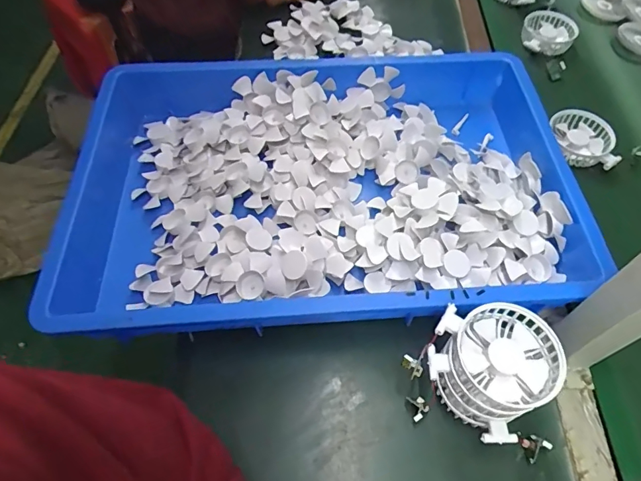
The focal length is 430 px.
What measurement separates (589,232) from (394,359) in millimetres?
253

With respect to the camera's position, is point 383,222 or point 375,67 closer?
point 383,222

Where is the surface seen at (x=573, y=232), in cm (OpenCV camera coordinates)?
(27.8, -0.8, 45.7)

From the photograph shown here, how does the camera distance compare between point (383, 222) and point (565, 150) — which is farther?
point (565, 150)

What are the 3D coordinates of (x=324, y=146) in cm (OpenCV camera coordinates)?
(0.6, -12.3, 56.3)

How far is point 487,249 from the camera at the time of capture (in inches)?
19.01

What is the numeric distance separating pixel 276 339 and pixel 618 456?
1.171ft

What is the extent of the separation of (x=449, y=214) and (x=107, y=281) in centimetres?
39.1

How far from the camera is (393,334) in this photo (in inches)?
18.36

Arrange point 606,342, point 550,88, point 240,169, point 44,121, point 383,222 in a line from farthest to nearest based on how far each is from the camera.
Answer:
1. point 44,121
2. point 550,88
3. point 240,169
4. point 383,222
5. point 606,342

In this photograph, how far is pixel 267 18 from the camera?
2.459 feet

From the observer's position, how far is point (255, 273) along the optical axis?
0.474 m

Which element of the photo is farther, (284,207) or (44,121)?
(44,121)

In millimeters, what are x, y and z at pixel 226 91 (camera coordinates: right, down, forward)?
(-131, -208, 607)

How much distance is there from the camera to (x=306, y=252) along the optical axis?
466 millimetres

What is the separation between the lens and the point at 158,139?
60.6 centimetres

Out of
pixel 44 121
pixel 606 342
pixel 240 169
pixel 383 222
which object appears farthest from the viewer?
pixel 44 121

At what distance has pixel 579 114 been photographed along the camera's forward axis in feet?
2.005

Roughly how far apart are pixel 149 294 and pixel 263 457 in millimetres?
209

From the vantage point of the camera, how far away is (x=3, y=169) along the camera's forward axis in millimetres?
1314

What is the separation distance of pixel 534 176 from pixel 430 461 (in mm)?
340

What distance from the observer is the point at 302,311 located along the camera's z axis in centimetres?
41.0

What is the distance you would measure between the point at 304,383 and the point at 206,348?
0.111 metres
